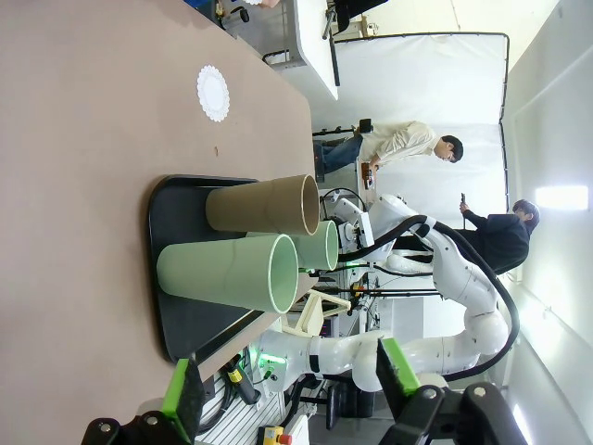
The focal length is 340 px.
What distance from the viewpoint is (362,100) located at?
2.934 m

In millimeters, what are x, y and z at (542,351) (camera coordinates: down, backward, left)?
(1288, -2652, -2641)

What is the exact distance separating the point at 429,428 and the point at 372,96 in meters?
3.160

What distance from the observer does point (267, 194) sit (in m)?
0.434

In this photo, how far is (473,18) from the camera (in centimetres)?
277.9

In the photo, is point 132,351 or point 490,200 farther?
point 490,200

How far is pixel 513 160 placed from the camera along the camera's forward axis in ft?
11.184

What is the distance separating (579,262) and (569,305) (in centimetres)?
41.8

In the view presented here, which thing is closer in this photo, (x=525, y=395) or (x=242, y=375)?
(x=242, y=375)

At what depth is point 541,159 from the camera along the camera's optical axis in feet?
9.185

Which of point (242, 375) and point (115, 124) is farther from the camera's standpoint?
point (242, 375)

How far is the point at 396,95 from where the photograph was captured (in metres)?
2.825

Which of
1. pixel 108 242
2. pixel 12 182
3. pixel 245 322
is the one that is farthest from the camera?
pixel 245 322

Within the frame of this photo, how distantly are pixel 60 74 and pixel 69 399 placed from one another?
0.988 ft

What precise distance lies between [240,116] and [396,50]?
96.36 inches

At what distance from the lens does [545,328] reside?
2.684 meters

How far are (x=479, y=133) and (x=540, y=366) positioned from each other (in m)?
2.562

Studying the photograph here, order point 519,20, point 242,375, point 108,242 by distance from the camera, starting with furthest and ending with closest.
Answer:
point 519,20
point 242,375
point 108,242

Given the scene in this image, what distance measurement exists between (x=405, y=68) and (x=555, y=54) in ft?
5.383

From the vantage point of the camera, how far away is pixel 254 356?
0.862 m

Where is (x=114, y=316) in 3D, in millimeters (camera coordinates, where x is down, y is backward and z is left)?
(92, -312, 186)

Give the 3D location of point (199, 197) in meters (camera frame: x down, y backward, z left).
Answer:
(-0.046, -0.476, 0.133)

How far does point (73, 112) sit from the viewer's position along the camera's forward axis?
256 millimetres
